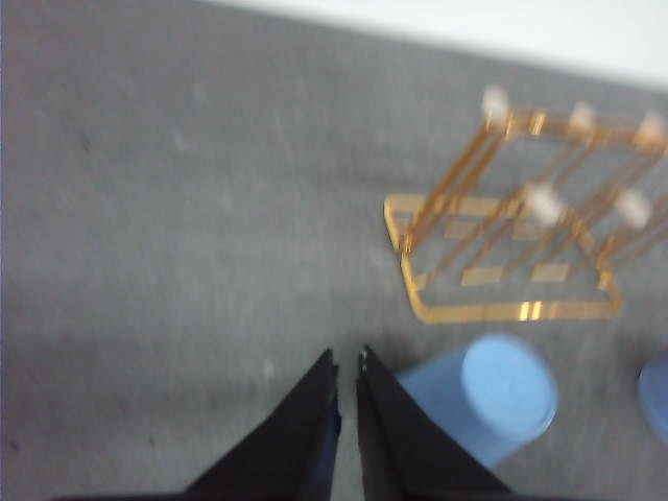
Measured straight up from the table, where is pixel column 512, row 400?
About 11.4 centimeters
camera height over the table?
About 33.6 centimeters
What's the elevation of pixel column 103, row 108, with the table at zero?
About 0.0 centimeters
